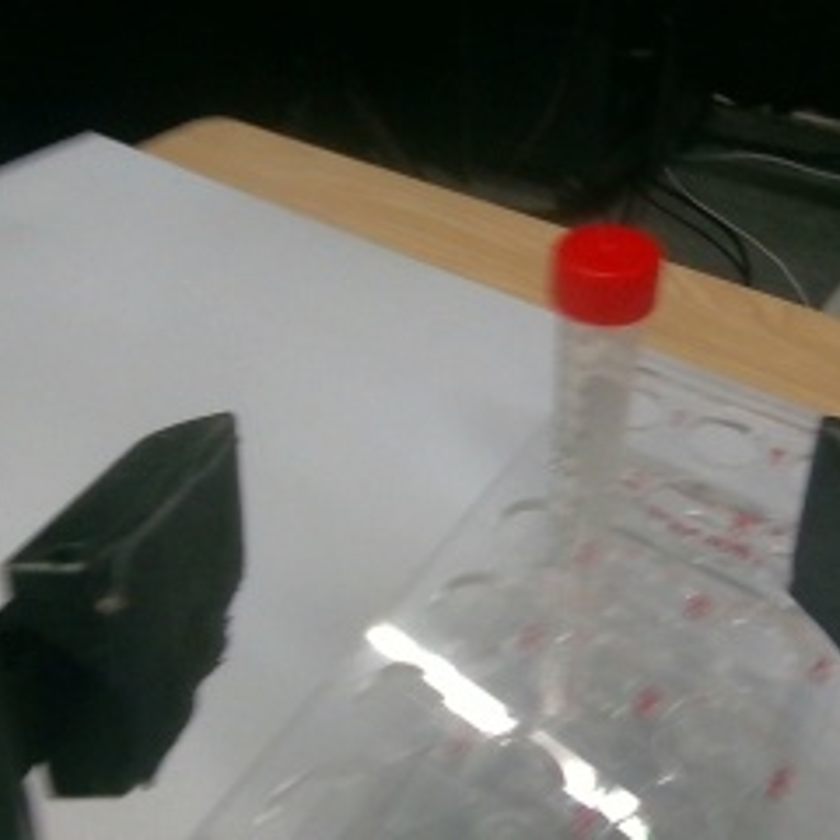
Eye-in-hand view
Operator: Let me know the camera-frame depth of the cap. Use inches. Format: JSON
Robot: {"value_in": 5.5}
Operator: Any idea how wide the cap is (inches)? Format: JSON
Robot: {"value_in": 0.7}
